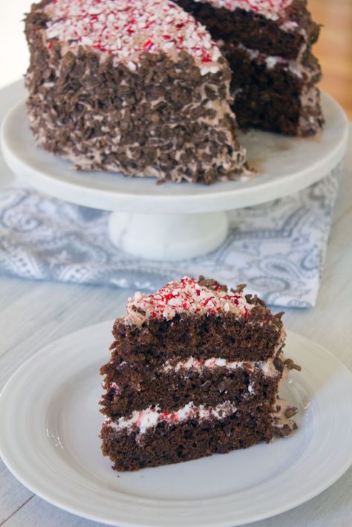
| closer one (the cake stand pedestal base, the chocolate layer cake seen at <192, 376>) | chocolate layer cake |
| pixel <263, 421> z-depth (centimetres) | 78.0 |
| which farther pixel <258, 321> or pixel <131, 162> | pixel <131, 162> |
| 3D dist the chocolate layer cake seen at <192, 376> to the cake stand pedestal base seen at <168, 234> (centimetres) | 27.9 |
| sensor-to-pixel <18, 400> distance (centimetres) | 78.4 |
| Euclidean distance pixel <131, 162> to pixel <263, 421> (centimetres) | 28.3 |
